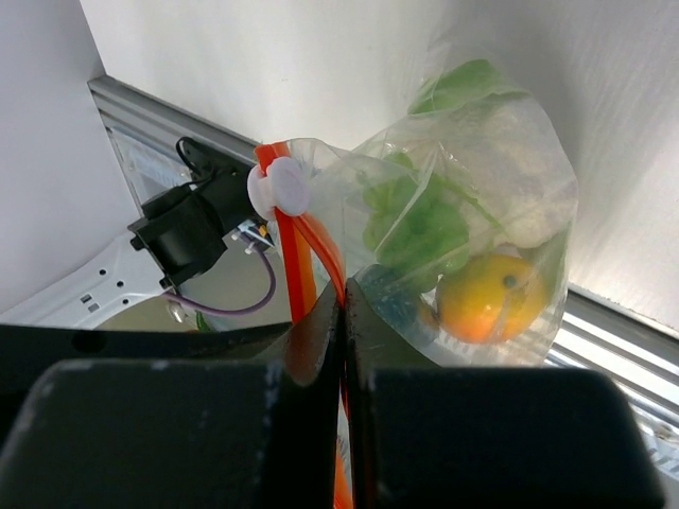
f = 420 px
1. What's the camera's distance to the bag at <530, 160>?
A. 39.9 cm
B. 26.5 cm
B.
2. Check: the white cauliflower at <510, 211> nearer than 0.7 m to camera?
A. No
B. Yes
B.
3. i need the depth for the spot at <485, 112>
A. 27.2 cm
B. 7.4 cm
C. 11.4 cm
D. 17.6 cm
A.
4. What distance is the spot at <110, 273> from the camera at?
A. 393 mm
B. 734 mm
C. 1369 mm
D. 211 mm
A.
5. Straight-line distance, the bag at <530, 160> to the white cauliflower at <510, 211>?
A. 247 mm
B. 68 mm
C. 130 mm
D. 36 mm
D.
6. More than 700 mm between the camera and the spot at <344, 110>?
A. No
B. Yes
A.
